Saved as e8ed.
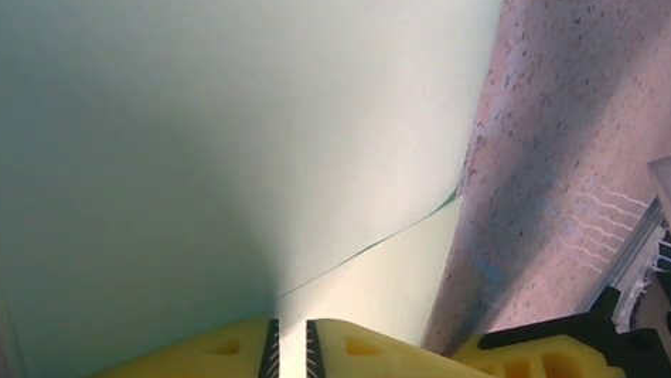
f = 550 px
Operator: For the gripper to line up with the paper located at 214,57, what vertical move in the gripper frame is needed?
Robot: Up by 5.2 cm
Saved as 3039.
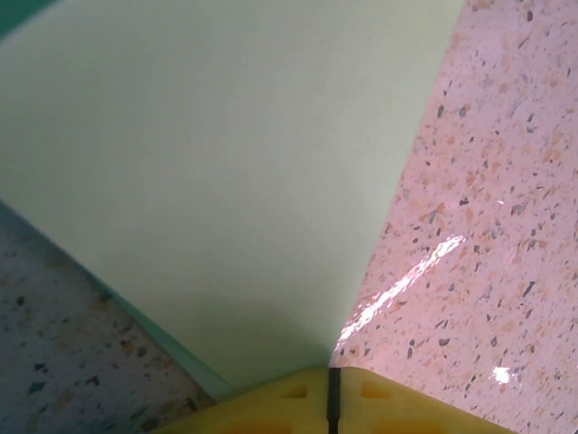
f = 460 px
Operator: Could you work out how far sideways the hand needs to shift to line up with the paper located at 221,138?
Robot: Left by 1.7 cm
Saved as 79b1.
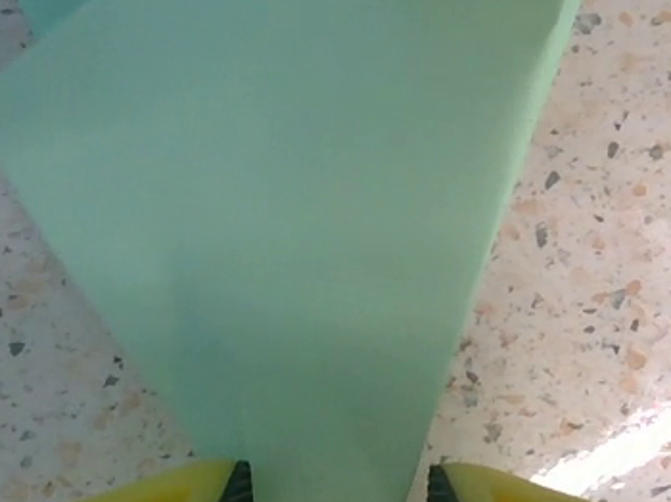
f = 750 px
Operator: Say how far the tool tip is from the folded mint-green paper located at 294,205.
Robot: About 4.0 cm
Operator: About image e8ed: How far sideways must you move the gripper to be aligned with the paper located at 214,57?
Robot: Left by 1.0 cm
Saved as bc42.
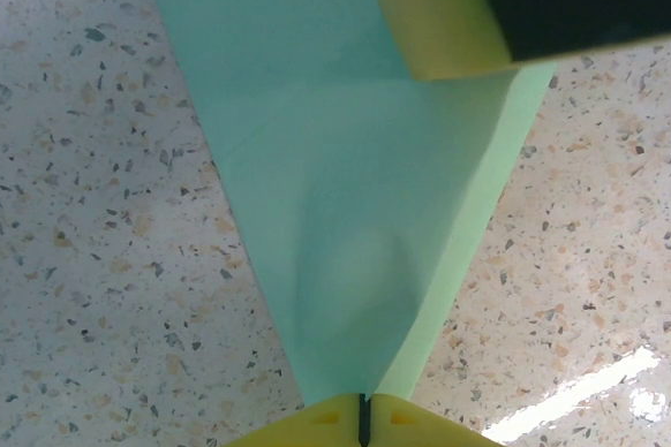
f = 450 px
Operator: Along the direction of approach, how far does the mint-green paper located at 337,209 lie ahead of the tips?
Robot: About 3.7 cm
